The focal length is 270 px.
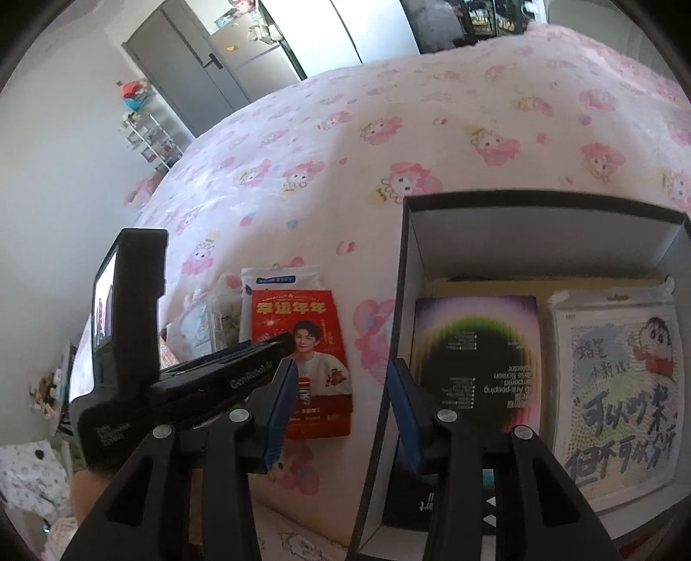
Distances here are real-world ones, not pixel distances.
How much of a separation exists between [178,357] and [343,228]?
0.246m

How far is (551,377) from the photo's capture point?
0.141m

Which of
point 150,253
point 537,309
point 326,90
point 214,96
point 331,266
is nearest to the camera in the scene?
point 150,253

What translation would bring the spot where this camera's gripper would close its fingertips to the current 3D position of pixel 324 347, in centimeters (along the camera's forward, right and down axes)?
(11.1, -1.6, 1.0)

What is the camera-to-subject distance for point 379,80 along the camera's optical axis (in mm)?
562

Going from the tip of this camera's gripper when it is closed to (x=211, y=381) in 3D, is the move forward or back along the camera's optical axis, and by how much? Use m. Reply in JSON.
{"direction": "back", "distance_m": 0.024}

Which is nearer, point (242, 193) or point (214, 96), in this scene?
point (242, 193)

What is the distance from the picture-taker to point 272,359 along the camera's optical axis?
0.138m

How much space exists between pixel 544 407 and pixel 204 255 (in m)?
0.507

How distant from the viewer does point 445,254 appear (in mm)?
215

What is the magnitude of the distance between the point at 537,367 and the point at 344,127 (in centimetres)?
51.2

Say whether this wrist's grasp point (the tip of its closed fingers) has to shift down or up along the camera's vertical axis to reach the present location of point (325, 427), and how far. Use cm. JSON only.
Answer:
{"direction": "down", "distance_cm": 7.7}

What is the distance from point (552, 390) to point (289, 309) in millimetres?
236

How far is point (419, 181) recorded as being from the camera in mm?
309

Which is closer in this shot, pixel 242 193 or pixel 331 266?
pixel 331 266

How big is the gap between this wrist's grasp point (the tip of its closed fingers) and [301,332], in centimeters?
11.8

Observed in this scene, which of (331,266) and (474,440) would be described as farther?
(331,266)

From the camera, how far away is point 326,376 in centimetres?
22.6

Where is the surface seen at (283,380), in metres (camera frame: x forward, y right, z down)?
(0.102, -0.024, 0.034)

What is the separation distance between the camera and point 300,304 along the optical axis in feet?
0.843

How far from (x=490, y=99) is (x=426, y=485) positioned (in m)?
0.620

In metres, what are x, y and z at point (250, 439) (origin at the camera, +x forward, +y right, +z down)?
(0.069, -0.028, 0.044)

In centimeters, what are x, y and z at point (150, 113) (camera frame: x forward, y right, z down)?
(153.3, -176.1, -168.8)

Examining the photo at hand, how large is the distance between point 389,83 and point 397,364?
2.400 feet

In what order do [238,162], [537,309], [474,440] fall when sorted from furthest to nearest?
1. [238,162]
2. [537,309]
3. [474,440]

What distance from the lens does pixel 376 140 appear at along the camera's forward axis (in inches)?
15.18

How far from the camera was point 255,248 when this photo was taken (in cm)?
37.9
